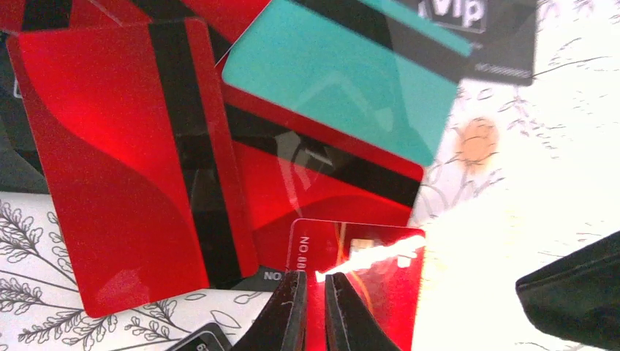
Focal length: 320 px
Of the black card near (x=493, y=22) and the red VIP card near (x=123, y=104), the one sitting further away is the black card.
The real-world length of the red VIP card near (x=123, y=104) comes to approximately 8.5 centimetres.
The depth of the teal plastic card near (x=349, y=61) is 11.6 centimetres.
